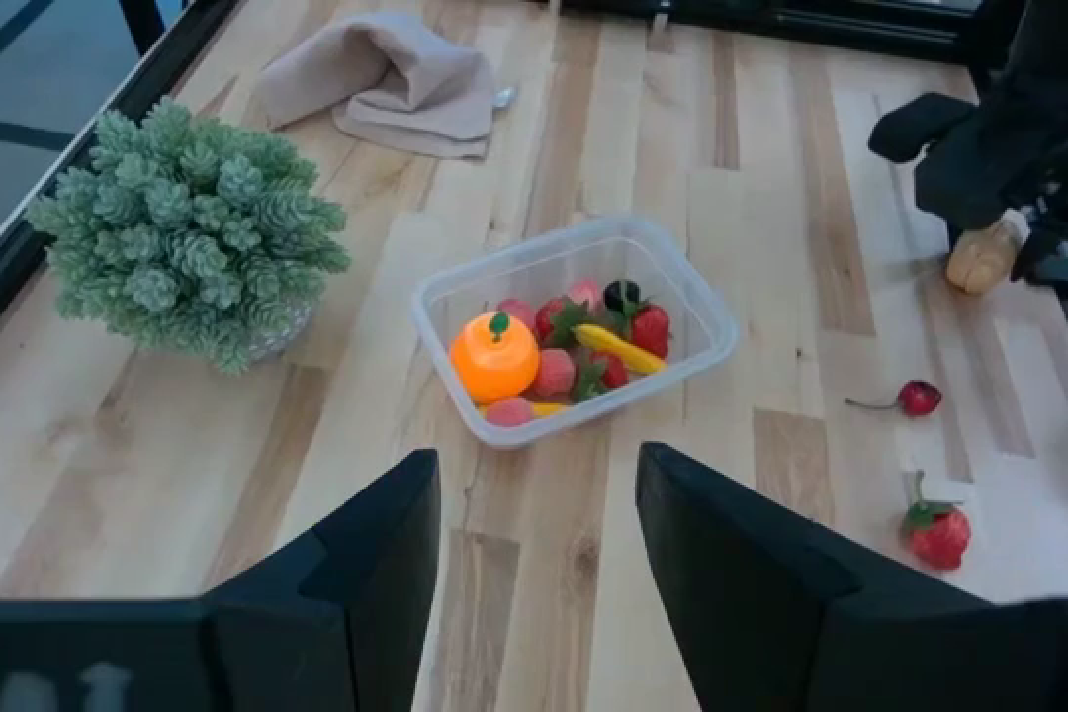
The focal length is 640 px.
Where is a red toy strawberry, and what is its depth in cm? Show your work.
Pixel: (938, 531)
Edge pixels: (910, 549), (952, 504)
Size in the image = sqrt((952 - 910)^2 + (549 - 504)^2) = 62 px
True size: about 3.2 cm
Depth = focal length * true size / size in the image = 640 * 3.2 / 62 = 33.0 cm
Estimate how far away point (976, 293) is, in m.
0.463
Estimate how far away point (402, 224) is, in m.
0.481
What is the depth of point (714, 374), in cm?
42.0
